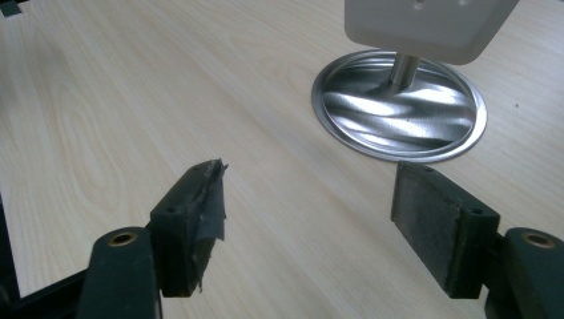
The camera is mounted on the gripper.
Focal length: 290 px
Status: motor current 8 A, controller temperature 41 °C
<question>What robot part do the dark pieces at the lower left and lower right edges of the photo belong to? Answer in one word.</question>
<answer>Gripper</answer>
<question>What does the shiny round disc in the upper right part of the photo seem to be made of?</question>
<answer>Shiny metal</answer>
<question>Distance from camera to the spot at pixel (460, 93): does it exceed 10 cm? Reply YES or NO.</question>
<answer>YES.</answer>
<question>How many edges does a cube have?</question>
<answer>Twelve edges</answer>
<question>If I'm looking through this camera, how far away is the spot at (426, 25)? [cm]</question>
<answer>13.2</answer>
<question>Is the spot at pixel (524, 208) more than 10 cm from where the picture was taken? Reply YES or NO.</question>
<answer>YES.</answer>
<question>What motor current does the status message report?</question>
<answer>8 A</answer>
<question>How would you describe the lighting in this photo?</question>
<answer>The scene is lit by soft, fairly even light, with bright reflections on the shiny disc.</answer>
